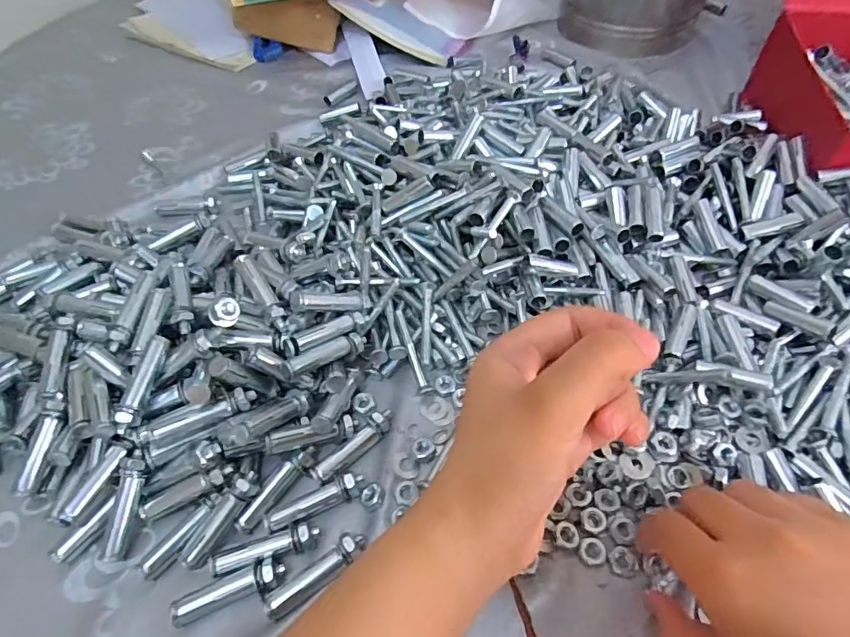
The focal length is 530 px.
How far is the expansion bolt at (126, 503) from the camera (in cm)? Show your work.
Opposite edges: (137, 456), (116, 562)
Physical size ≈ 5.7 cm
Size in pixels = √((137 - 116)² + (562 - 456)²) = 108 px
Depth = focal length · physical size / size in pixels = 530 · 5.7 / 108 = 28.0 cm
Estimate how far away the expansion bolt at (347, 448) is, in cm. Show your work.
Opposite edges: (315, 480), (390, 411)
Physical size ≈ 5.8 cm
Size in pixels = √((390 - 315)² + (480 - 411)²) = 102 px
Depth = focal length · physical size / size in pixels = 530 · 5.8 / 102 = 30.1 cm
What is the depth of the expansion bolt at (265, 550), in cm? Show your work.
Opposite edges: (211, 570), (320, 531)
Physical size ≈ 5.8 cm
Size in pixels = √((320 - 211)² + (570 - 531)²) = 116 px
Depth = focal length · physical size / size in pixels = 530 · 5.8 / 116 = 26.5 cm
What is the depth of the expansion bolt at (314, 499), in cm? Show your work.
Opposite edges: (268, 529), (363, 478)
Physical size ≈ 5.8 cm
Size in pixels = √((363 - 268)² + (529 - 478)²) = 108 px
Depth = focal length · physical size / size in pixels = 530 · 5.8 / 108 = 28.5 cm
